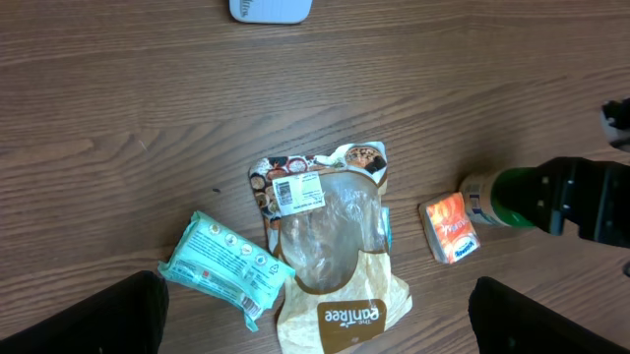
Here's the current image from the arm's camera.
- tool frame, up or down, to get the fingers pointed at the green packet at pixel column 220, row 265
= down
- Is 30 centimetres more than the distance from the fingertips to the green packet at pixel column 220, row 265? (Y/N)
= Y
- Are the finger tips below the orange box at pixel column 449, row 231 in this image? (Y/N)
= Y
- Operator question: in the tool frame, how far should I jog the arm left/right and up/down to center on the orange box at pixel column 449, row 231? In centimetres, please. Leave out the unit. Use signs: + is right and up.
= 15.9, -15.3
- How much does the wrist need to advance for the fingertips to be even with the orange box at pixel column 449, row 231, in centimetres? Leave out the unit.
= 24.3
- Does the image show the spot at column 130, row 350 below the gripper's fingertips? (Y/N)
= Y
